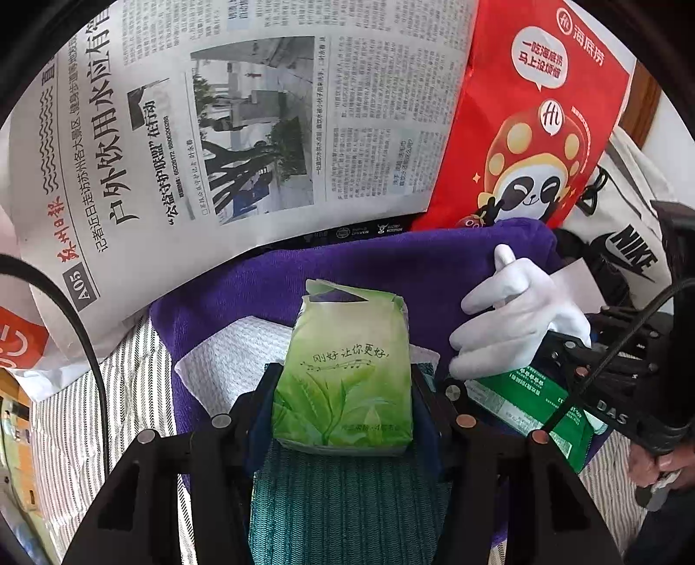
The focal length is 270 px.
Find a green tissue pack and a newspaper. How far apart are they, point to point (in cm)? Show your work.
Green tissue pack: pixel (341, 399), depth ~ 9.4 cm
Newspaper: pixel (184, 136), depth ~ 9.6 cm
Difference across the image ~ 14.2 cm
Depth difference = 9.6 - 9.4 = 0.2 cm
Straight-line distance = sqrt(difference across the image**2 + depth difference**2) = sqrt(14.2**2 + 0.2**2) = 14.2 cm
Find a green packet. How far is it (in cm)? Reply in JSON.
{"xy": [522, 397], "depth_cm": 14.1}
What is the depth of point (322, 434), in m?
0.088
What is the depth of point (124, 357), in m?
0.153
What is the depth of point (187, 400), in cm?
11.6
